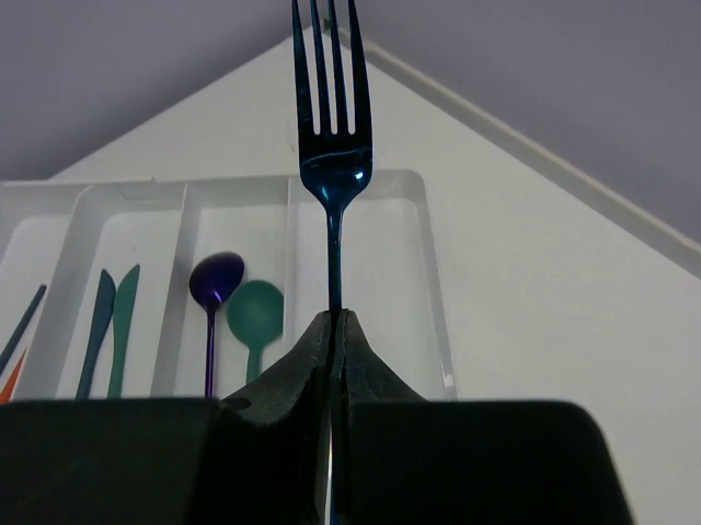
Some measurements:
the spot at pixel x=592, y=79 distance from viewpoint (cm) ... 32.2
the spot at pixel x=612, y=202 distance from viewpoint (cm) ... 36.1
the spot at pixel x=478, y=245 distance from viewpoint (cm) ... 33.8
